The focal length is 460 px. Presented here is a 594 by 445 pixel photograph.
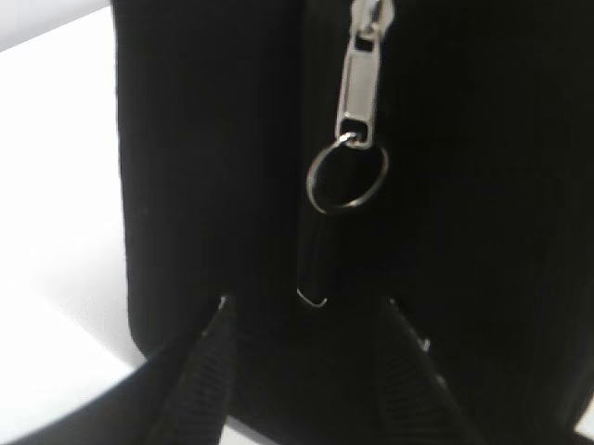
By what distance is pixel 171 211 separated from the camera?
0.162 metres

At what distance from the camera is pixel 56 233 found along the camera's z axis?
0.249 meters

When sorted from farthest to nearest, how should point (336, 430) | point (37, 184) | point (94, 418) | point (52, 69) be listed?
point (52, 69), point (37, 184), point (336, 430), point (94, 418)

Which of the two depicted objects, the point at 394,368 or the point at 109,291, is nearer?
the point at 394,368

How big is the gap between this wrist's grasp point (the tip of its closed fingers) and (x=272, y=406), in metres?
0.069

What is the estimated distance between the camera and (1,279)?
0.224 metres

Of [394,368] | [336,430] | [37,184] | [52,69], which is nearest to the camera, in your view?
[394,368]

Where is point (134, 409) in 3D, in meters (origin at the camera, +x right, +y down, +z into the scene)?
(-0.025, 0.031, 0.070)

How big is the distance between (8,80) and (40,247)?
0.214m

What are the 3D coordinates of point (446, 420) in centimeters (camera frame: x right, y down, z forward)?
(2.2, 3.1, 6.7)

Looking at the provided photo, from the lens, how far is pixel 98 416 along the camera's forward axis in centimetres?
6.8

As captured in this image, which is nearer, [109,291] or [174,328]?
[174,328]

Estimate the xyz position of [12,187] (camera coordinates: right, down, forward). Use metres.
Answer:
(-0.171, -0.012, 0.277)

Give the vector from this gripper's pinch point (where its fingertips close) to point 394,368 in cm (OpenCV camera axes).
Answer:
(1.9, 0.3, -2.2)

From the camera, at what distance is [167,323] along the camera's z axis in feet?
0.585

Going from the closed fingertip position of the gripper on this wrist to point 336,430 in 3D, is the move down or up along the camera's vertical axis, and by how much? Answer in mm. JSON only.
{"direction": "down", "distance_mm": 51}

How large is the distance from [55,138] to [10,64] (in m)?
0.139

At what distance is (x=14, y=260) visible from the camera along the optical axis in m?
0.234

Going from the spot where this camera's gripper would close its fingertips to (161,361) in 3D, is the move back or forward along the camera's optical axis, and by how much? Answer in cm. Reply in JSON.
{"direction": "back", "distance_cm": 3.5}

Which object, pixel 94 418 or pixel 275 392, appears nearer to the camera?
pixel 94 418

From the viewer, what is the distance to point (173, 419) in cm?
6.7

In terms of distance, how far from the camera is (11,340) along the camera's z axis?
7.81 inches

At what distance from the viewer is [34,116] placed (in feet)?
1.114

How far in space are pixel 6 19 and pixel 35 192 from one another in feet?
0.756

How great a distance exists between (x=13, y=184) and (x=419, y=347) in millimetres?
277

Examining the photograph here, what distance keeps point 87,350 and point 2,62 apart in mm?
329
